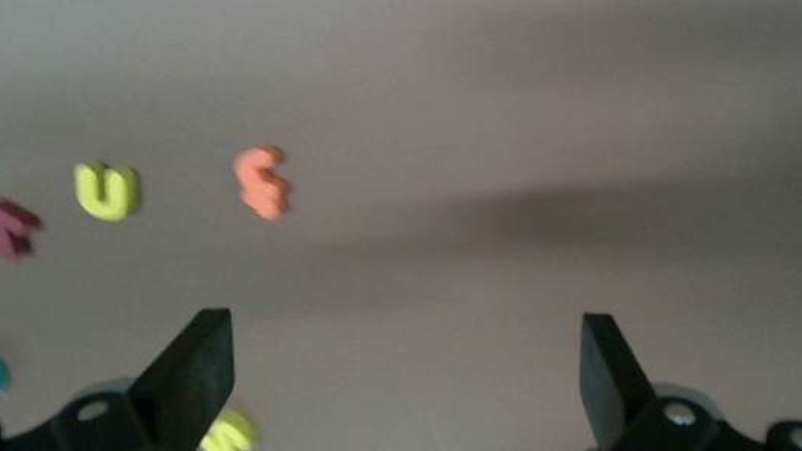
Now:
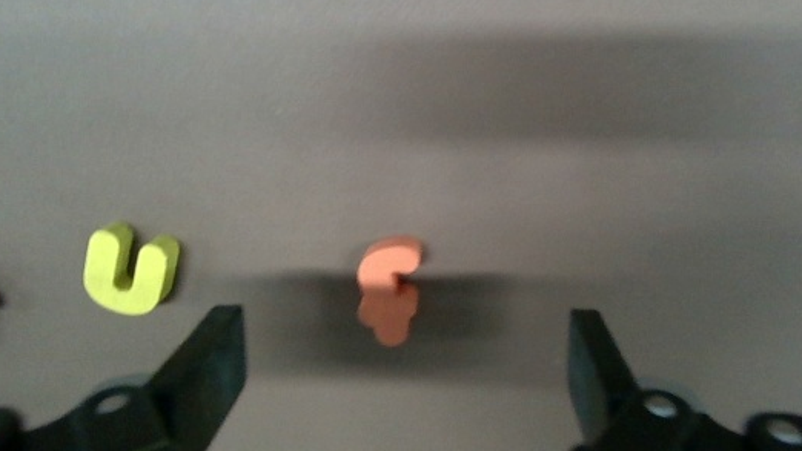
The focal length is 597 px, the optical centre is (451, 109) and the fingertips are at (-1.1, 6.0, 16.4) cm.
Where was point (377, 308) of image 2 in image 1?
[253, 192]
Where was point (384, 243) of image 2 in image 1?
[250, 149]
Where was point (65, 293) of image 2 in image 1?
[73, 211]
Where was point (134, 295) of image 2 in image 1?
[111, 207]
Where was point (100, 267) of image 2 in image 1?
[86, 189]
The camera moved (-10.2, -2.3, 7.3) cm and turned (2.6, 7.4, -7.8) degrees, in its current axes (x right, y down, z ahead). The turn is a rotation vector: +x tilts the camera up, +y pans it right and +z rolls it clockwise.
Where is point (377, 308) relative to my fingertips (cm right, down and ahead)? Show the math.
Match in image 1: (253, 192)
Lens distortion: small
Without the rotation = (253, 192) rotated by (-2.6, -7.4, 7.8) degrees = (149, 190)
Parallax in x = 149 - 377 = -228 px
Pixels from centre = 149 - 451 = -302 px
Depth = (focal length * move right - pixels from centre * move ahead) / parallax = (597 * (-10.2) - (-302) * 7.3) / (-228) = (-6089.4 - (-2204.6)) / (-228) = -3884.8 / (-228) = 17.0 cm
Right of the camera = (x - centre x) * depth / focal length = (377 - 451) * 17.0 / 597 = -2.1 cm
Down from the camera = (y - centre y) * depth / focal length = (308 - 109) * 17.0 / 597 = 5.7 cm
Offset = (right, down, depth) - fingertips = (-2.1, 5.7, 17.0) - (-1.1, 6.0, 16.4) = (-1.0, -0.3, 0.6) cm
Between the fingers? maybe
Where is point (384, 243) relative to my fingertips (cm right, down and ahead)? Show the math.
Match in image 1: (250, 149)
Lens distortion: small
Without the rotation = (250, 149) rotated by (-2.6, -7.4, 7.8) degrees = (153, 144)
Parallax in x = 153 - 384 = -231 px
Pixels from centre = 153 - 451 = -298 px
Depth = (focal length * move right - pixels from centre * move ahead) / parallax = (597 * (-10.2) - (-298) * 7.3) / (-231) = (-6089.4 - (-2175.4)) / (-231) = -3914 / (-231) = 16.9 cm
Right of the camera = (x - centre x) * depth / focal length = (384 - 451) * 16.9 / 597 = -1.9 cm
Down from the camera = (y - centre y) * depth / focal length = (243 - 109) * 16.9 / 597 = 3.8 cm
Offset = (right, down, depth) - fingertips = (-1.9, 3.8, 16.9) - (-1.1, 6.0, 16.4) = (-0.8, -2.2, 0.5) cm
Between the fingers? no
